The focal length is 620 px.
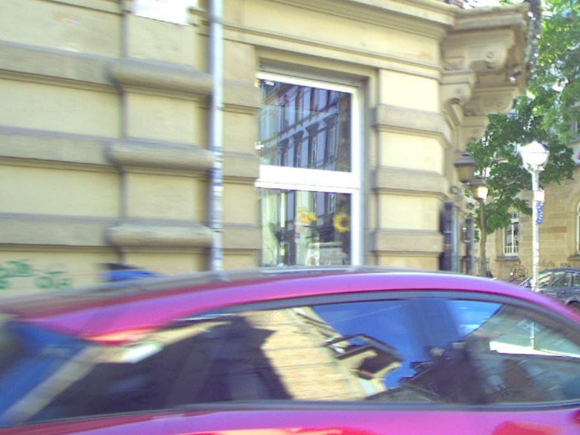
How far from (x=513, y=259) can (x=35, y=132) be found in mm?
22823

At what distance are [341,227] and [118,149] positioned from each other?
2.94m

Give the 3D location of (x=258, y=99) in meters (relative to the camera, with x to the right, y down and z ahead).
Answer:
(-0.30, -1.14, 6.45)

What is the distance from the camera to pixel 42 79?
546 centimetres

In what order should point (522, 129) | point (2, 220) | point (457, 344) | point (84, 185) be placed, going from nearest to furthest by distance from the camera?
point (457, 344) → point (2, 220) → point (84, 185) → point (522, 129)

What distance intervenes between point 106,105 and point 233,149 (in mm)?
1179

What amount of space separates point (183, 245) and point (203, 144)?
965 mm

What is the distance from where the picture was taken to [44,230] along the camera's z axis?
5.35 m

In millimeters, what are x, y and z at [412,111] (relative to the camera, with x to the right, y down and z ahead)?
(1392, -1154, 6955)

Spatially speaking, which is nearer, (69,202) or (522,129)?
(69,202)

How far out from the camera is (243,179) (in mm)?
6167

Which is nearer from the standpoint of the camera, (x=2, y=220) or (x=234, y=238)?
(x=2, y=220)

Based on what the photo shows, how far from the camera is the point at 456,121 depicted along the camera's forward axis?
9.36 metres

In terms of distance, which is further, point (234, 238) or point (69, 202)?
point (234, 238)

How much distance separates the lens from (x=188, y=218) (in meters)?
5.73

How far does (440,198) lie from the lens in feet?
24.8

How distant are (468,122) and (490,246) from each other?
1821 cm

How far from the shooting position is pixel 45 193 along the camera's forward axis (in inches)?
213

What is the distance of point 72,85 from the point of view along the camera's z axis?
18.2ft

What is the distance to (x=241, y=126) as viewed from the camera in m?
6.20

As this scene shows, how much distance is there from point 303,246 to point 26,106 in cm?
953

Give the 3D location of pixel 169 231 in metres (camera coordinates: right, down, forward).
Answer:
(-1.02, 0.12, 5.54)

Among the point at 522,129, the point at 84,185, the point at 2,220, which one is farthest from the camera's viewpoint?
the point at 522,129
